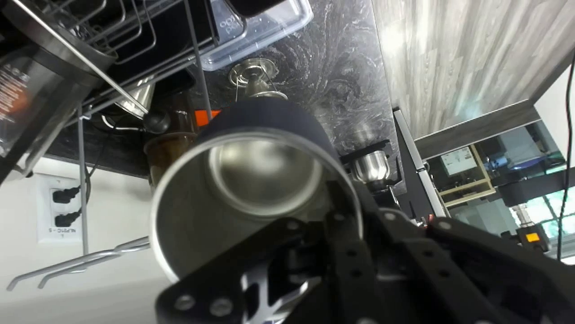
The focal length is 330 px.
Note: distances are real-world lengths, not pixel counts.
How distant is point (x=376, y=194) from point (x=98, y=213)? 119 centimetres
Please tell me the depth of point (x=483, y=41) as seen from the camera. 265 centimetres
In this image, which is closer: point (x=98, y=213) or point (x=233, y=252)? point (x=233, y=252)
How much depth separates point (x=285, y=213) from point (x=376, y=194)? 133 centimetres
How far is point (x=21, y=191) from me, looking through this camera? 53 centimetres
What depth would a depth sensor at the camera report for point (x=105, y=123)? 68 centimetres
Quick check: how far is point (x=105, y=123) from point (x=233, y=252)? 69 centimetres
